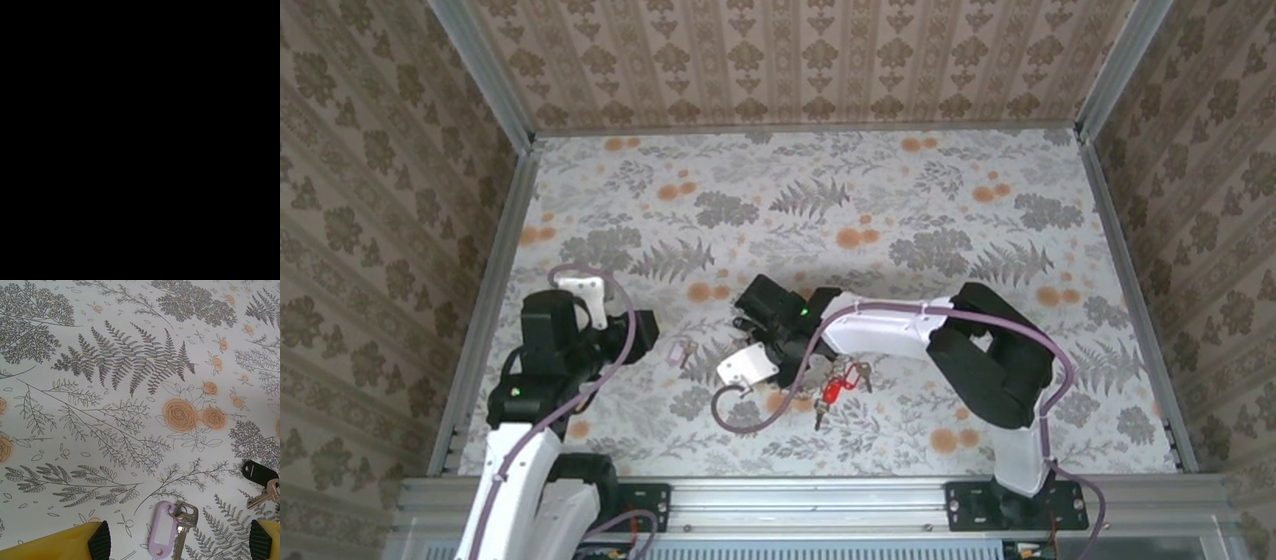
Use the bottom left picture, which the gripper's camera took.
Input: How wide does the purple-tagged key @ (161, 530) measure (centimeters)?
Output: 2.1 centimeters
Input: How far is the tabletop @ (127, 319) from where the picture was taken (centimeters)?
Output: 30.8 centimeters
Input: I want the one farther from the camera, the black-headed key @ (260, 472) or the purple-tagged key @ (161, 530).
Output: the black-headed key
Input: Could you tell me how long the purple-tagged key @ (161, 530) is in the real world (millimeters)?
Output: 49 millimeters
